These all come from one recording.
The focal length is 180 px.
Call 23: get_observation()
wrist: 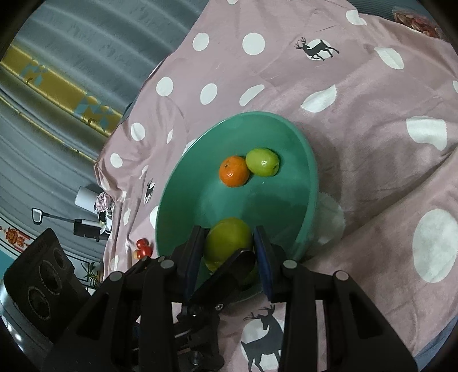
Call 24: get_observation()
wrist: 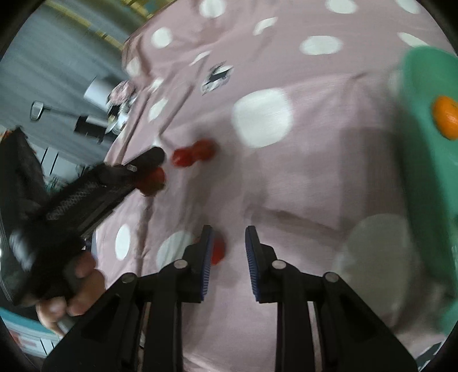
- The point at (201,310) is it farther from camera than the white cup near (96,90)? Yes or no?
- no
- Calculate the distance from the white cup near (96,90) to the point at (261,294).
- roughly 1239 mm
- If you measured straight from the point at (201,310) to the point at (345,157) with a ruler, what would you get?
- Straight line: 200 mm.
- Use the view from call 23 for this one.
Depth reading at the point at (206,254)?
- Maybe 111 mm.
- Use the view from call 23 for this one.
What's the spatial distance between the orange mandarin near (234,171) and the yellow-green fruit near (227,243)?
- That's roughly 137 mm.
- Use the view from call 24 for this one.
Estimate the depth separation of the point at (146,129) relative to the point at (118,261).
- It's 93 mm deeper.
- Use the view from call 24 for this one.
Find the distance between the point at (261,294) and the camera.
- I'd say 63 mm.
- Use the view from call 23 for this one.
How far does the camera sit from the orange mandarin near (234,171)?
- 231 mm from the camera.
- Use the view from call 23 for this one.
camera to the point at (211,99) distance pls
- Maybe 453 mm.
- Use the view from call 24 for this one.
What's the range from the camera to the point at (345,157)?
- 114 mm.
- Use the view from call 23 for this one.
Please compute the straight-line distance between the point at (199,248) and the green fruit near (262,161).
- Around 141 mm, point to point.
